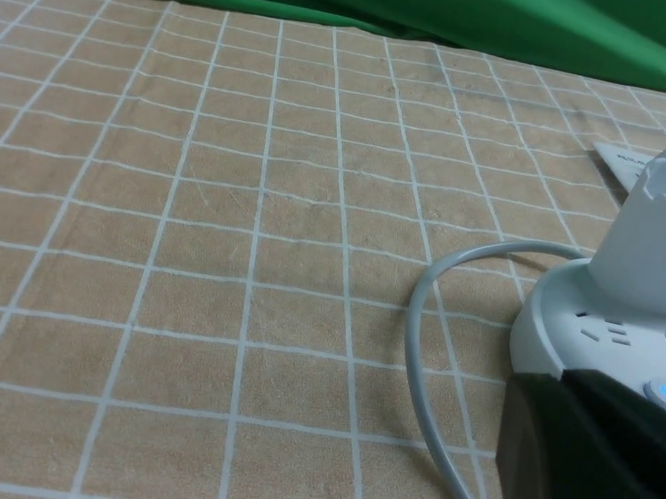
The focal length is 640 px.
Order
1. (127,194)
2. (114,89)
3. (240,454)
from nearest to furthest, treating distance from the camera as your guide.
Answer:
(240,454)
(127,194)
(114,89)

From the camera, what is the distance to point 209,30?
0.600m

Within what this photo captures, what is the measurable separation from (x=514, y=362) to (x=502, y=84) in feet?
1.227

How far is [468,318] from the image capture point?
348mm

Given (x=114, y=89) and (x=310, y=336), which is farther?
(x=114, y=89)

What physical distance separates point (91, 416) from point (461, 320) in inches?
7.45

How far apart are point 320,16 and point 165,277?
41.5 centimetres

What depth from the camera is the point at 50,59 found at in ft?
1.626

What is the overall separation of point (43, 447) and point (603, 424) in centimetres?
21.6

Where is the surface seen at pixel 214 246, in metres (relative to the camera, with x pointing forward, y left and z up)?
(0.360, 0.067, 0.001)

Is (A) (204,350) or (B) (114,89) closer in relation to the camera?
(A) (204,350)

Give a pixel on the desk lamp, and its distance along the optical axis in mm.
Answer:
(658,307), 324 mm

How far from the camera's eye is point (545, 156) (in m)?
0.521

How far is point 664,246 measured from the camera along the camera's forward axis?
30.8 centimetres

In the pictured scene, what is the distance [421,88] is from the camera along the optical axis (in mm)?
584

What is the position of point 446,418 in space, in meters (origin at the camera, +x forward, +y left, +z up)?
(0.289, -0.050, -0.075)

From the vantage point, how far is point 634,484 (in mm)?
88

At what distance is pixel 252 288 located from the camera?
339 mm
